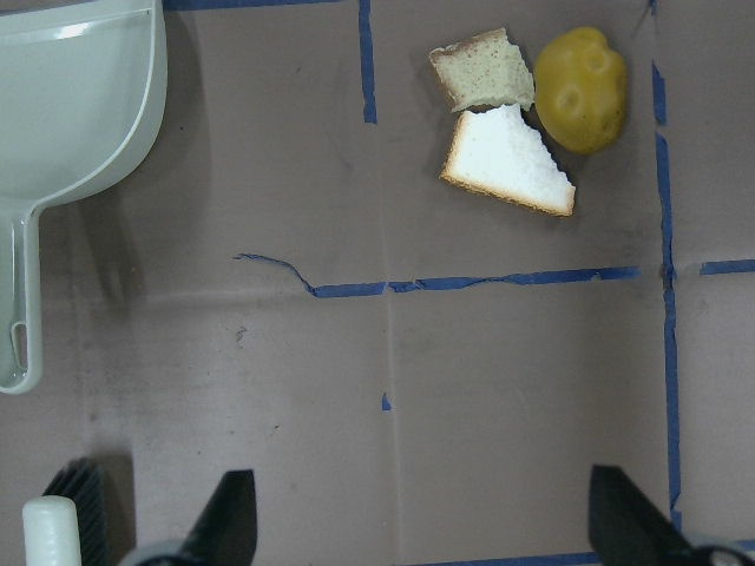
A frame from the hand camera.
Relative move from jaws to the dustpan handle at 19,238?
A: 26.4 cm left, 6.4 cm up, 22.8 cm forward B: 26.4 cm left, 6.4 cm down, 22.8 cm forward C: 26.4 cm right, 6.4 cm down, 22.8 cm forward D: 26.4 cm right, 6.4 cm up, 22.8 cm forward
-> A
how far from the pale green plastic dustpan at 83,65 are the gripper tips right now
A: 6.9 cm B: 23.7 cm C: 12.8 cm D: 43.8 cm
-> D
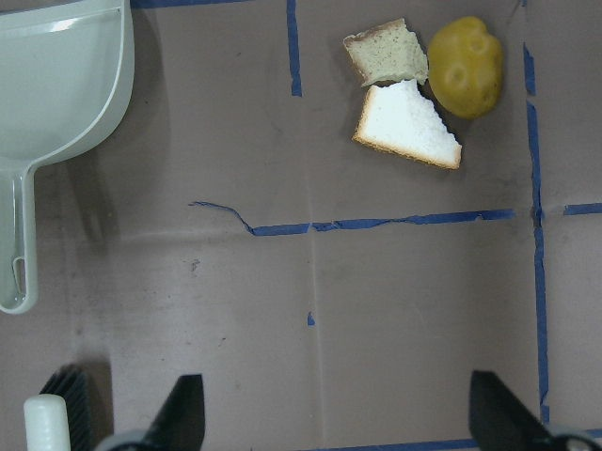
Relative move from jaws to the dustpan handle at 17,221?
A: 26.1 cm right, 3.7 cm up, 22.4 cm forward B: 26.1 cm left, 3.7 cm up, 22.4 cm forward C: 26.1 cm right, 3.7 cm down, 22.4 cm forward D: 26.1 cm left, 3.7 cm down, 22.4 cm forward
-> B
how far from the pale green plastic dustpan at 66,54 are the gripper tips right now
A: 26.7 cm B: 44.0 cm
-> B
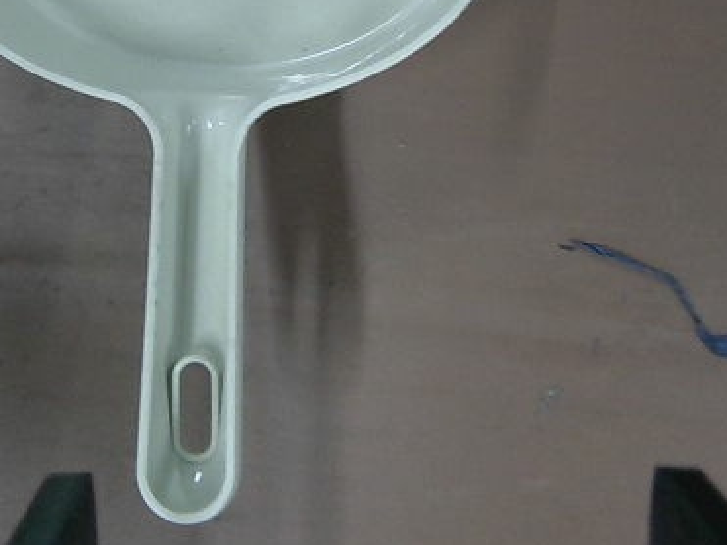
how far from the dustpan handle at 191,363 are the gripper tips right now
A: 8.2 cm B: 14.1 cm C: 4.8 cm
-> B
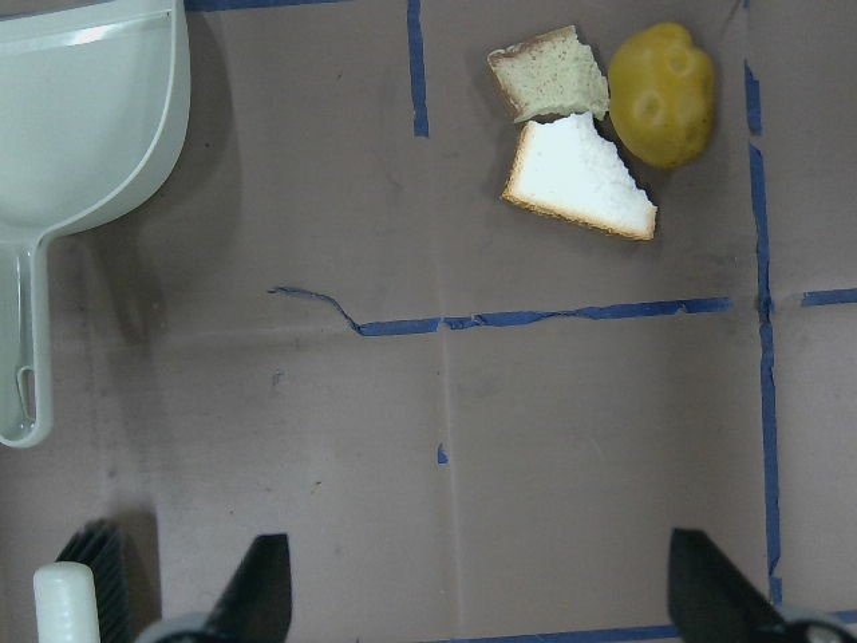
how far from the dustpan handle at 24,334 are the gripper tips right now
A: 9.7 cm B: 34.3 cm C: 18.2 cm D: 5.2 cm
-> B
